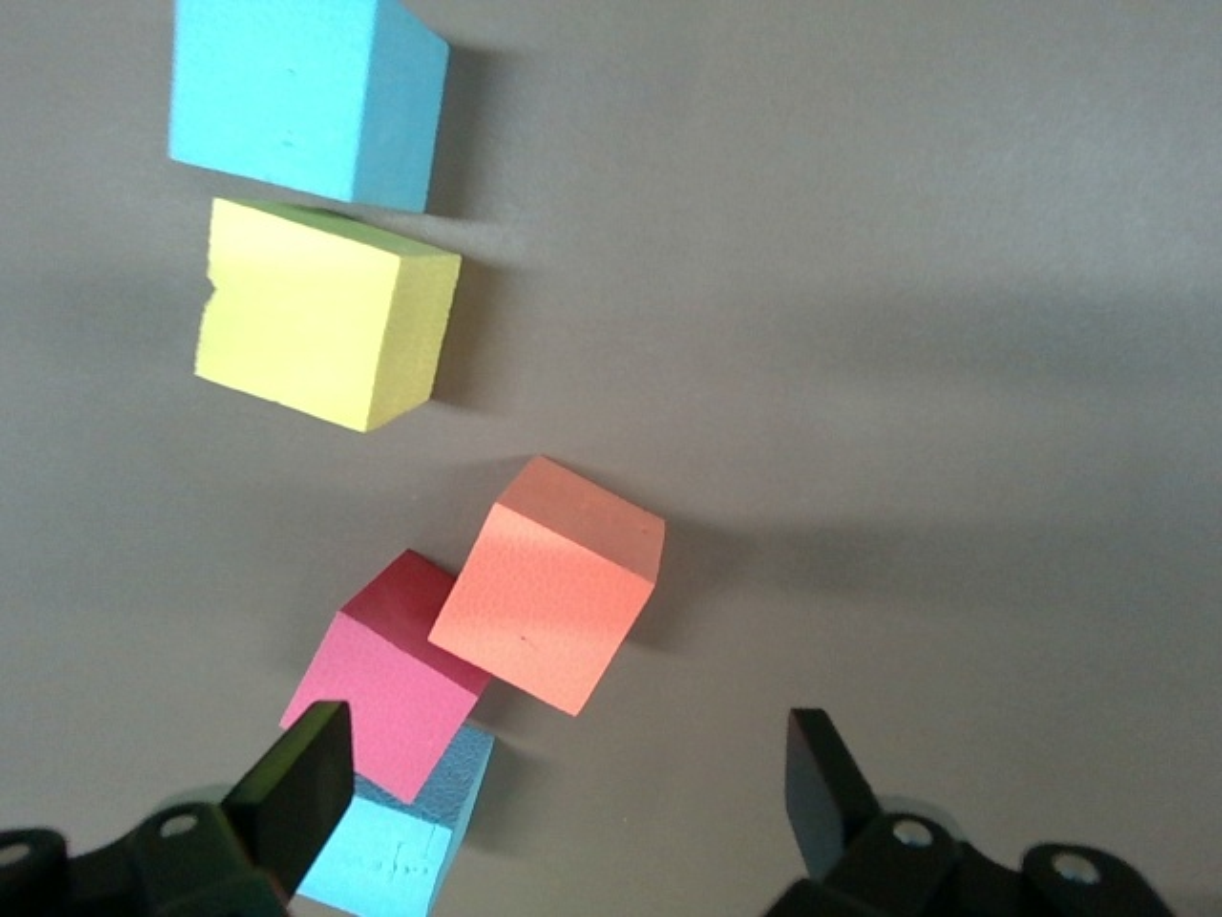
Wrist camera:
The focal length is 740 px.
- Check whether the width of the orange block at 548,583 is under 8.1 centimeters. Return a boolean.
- True
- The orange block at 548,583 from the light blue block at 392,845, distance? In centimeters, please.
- Straight line: 13.8 centimeters.
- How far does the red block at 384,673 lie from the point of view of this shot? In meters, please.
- Roughly 0.270 meters.
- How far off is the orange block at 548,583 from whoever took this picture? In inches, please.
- Maybe 9.8 inches.
